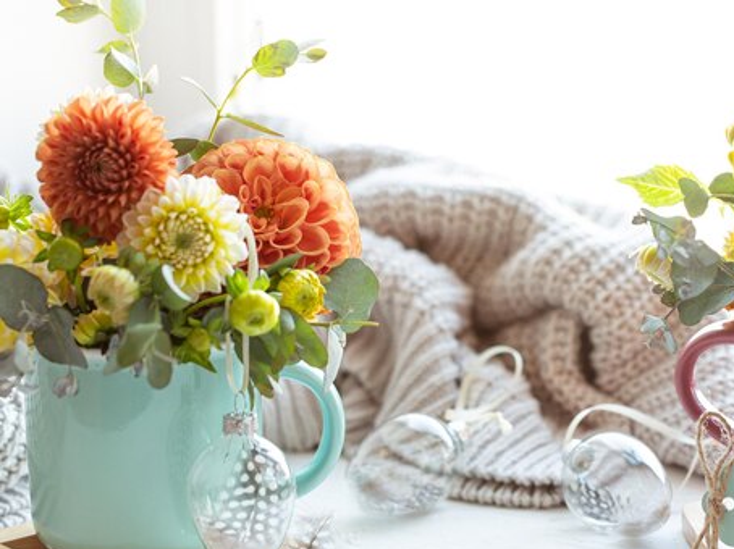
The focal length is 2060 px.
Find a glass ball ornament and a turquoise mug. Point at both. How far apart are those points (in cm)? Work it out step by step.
Glass ball ornament: at (241, 498), depth ≈ 78.8 cm
Turquoise mug: at (136, 460), depth ≈ 81.0 cm
Gap in the image plane ≈ 4.6 cm
Depth gap = 81.0 − 78.8 = 2.2 cm
Straight-line distance = √(gap in the image plane² + depth gap²) = √(4.6² + 2.2²) = 5.1 cm
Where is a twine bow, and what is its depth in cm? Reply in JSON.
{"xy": [720, 494], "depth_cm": 83.1}
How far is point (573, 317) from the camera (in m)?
1.051
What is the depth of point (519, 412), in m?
1.029
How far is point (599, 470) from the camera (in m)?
0.905
